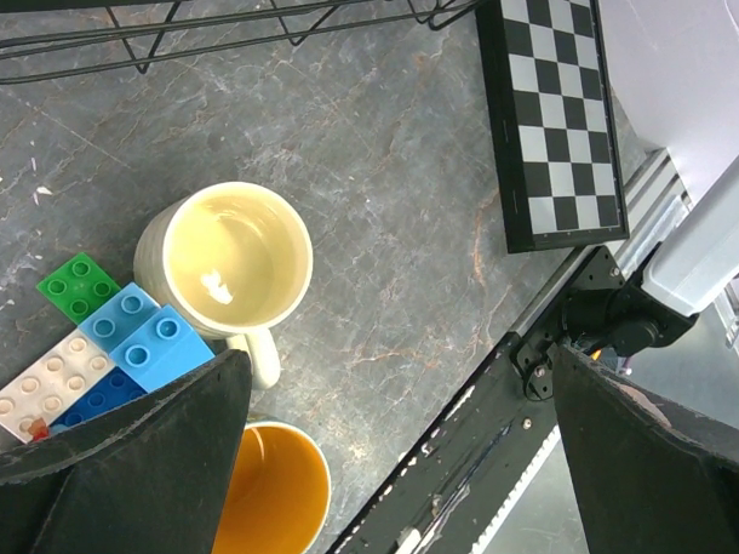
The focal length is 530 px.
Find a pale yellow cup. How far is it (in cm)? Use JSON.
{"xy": [224, 247], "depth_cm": 38.3}
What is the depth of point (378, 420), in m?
0.451
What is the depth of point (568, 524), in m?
0.571
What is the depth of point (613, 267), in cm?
62.3
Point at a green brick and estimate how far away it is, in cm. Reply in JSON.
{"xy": [78, 287], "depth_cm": 30.3}
